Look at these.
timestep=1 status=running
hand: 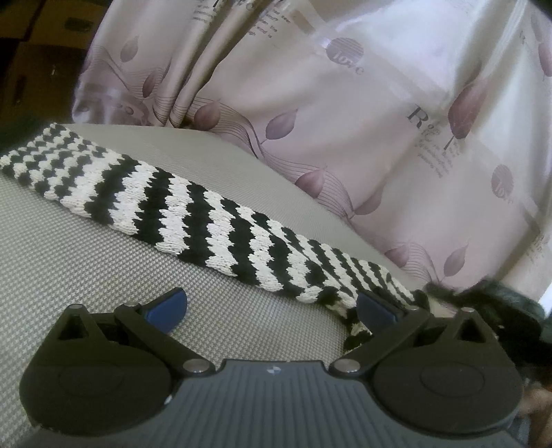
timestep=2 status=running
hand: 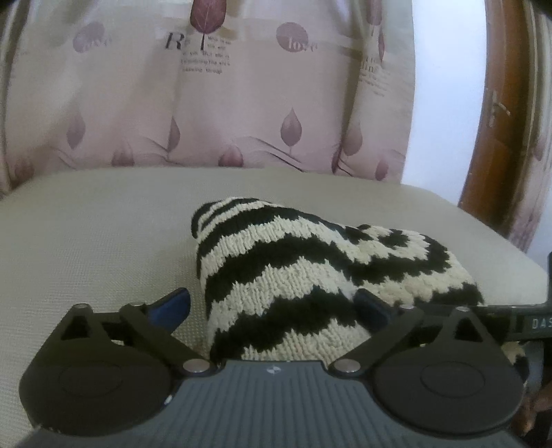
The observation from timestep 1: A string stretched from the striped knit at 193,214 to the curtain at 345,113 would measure 425 mm.
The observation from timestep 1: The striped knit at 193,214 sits 250 mm from the camera.
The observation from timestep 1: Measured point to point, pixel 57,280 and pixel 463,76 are 740 mm apart.
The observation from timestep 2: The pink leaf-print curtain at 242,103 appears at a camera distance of 494 mm.
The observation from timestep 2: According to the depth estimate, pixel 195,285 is 225 mm from the camera.
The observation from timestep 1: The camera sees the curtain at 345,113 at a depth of 510 mm.
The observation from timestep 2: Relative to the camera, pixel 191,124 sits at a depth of 475 mm.
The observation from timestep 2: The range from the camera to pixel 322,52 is 485 mm.
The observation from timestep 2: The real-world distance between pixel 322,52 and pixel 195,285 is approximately 562 mm.
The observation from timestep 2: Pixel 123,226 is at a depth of 278 mm.
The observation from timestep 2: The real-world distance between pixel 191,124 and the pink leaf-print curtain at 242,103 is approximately 114 mm.
